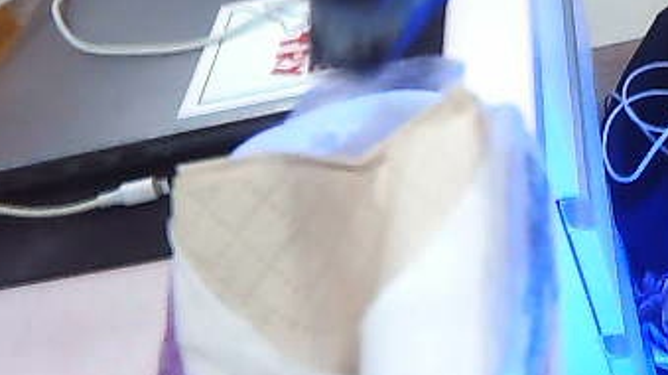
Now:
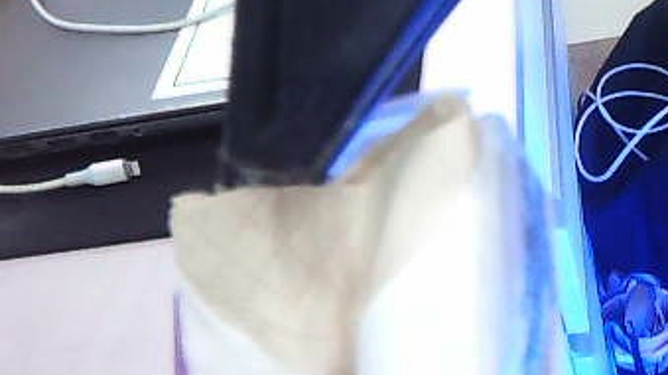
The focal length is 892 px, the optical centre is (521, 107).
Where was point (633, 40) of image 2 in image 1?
[657, 39]
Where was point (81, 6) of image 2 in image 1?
[108, 31]
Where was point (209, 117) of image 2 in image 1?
[236, 132]
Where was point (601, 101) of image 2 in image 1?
[627, 102]
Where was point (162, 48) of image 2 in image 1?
[187, 67]
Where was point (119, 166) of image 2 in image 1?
[149, 185]
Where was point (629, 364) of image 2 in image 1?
out of view
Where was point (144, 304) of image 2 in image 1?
hidden
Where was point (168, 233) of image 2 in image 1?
hidden
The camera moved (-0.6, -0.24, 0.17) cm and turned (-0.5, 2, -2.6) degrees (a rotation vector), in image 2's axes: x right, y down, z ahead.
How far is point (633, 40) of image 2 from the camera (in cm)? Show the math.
Match in image 1: (657, 39)
Lens distortion: small
With the camera's turn undone = (657, 39) rotated by (0.5, -2, 2.6) degrees = (628, 37)
Disparity in x = 628 - 633 = -5 px, too small to triangulate
Estimated depth ≈ 98.2 cm
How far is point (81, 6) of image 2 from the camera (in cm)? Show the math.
Match in image 1: (108, 31)
Lens distortion: small
With the camera's turn undone = (108, 31) rotated by (0.5, -2, 2.6) degrees = (73, 2)
Disparity in x = 73 - 81 = -8 px, too small to triangulate
Estimated depth ≈ 49.0 cm
